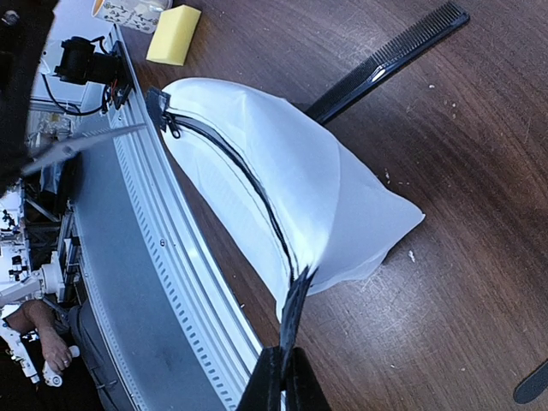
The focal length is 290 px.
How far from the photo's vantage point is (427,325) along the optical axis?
0.18 metres

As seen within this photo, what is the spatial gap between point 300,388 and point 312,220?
0.05 meters

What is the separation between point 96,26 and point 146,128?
1.487ft

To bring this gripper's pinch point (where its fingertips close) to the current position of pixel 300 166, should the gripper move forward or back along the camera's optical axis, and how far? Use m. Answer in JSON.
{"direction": "forward", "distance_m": 0.020}

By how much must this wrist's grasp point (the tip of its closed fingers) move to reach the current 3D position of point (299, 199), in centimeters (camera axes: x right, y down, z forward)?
(0.6, -5.6, 1.1)

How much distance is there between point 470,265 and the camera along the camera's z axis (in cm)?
16.7

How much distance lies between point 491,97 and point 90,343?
109.1 cm

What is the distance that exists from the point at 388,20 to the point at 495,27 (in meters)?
0.09

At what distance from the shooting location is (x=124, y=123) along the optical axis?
474 mm

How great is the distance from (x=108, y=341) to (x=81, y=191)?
39.7 cm

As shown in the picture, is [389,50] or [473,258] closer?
[473,258]

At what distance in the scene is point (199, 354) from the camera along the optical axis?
1.138 ft

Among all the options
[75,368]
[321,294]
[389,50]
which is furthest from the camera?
[75,368]

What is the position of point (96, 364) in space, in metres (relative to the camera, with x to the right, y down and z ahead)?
(-0.577, 0.509, 0.699)

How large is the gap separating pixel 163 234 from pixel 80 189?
18.54 inches

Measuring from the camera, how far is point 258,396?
0.206 feet

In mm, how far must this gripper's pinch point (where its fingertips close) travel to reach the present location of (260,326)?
206

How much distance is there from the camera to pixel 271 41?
10.49 inches

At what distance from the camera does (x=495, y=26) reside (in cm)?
14.3

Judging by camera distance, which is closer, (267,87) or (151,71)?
(267,87)

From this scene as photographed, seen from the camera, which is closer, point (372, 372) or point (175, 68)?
point (372, 372)

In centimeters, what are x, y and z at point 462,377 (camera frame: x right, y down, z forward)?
(14.1, 13.2, 16.3)

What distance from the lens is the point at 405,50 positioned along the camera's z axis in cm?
18.8

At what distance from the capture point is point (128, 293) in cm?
47.2

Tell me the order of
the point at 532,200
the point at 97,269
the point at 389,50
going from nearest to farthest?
the point at 532,200
the point at 389,50
the point at 97,269

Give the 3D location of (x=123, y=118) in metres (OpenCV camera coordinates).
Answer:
(-0.289, -0.159, 0.477)

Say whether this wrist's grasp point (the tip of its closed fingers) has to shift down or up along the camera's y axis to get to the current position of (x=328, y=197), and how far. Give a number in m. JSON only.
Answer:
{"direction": "up", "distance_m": 0.057}
